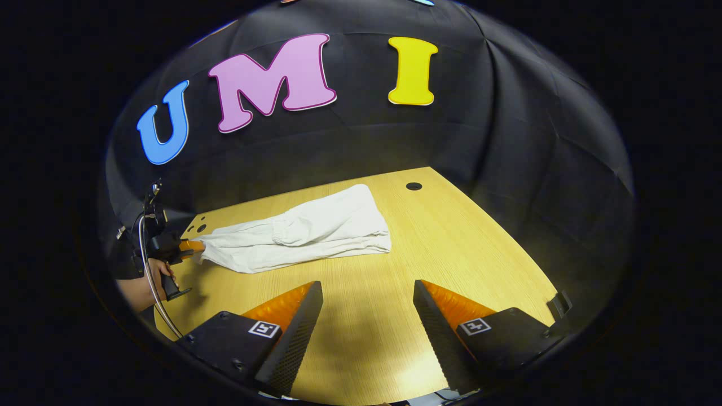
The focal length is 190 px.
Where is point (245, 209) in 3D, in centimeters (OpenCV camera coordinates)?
(-48.5, 0.9, 63.6)

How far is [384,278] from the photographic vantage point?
321 mm

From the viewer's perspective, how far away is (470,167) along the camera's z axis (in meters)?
0.686

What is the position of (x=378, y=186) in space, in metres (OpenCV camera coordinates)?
(0.057, -0.082, 0.626)

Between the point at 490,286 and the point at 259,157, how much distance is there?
2.471 ft

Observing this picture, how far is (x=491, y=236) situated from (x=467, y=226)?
0.231 feet

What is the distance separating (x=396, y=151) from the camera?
2.096 feet

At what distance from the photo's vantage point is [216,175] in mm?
517

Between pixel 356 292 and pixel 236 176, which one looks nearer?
pixel 356 292

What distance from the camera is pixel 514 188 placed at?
1.782ft

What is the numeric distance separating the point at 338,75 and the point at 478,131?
0.589 m

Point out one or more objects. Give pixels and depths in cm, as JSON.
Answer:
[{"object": "tabletop", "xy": [450, 237], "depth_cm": 38.3}]

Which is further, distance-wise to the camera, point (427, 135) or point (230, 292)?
point (427, 135)

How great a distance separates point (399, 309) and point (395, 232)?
0.218m

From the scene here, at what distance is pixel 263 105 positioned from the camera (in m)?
0.390

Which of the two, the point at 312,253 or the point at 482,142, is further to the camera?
the point at 482,142

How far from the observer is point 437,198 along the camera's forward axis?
0.524 m

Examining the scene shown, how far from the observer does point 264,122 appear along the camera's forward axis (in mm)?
436
